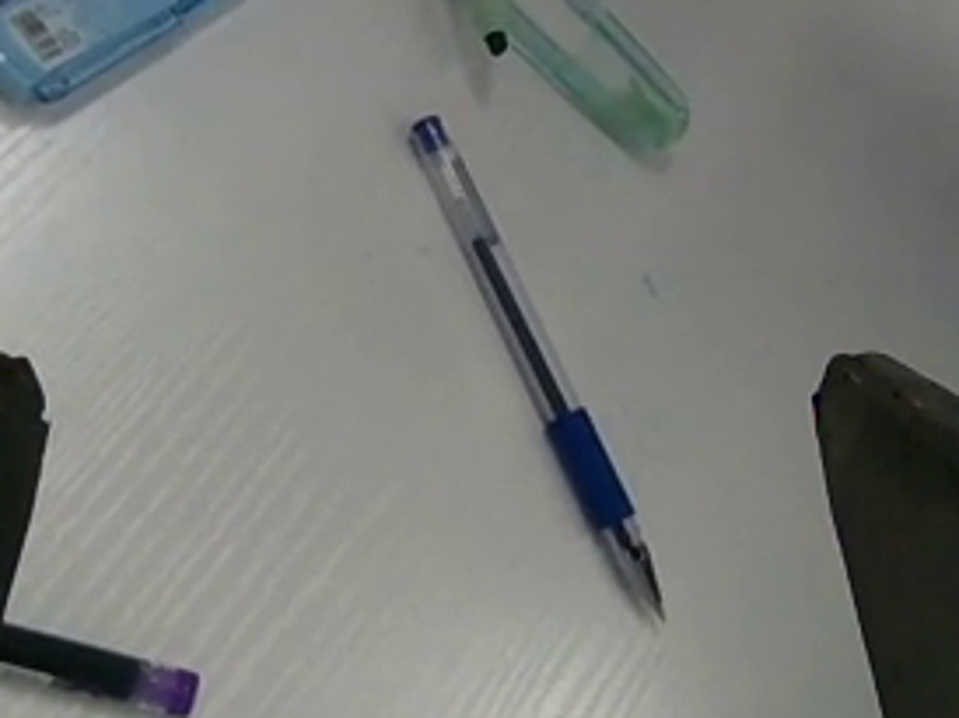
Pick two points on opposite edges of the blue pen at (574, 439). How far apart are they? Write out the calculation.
Physical size ≈ 13.7 cm
Opposite edges: (417, 122), (661, 615)
Size in the image = √((661 - 417)² + (615 - 122)²) = 550 px
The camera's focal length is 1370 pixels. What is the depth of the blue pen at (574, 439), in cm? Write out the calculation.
Depth = focal length · physical size / size in the image = 1370 · 13.7 / 550 = 34.1 cm
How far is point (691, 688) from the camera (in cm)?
33.0
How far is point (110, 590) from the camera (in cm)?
28.1
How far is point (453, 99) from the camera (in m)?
0.37
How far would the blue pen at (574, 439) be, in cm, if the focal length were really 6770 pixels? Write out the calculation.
Depth = focal length · physical size / size in the image = 6770 · 13.7 / 550 = 168.6 cm
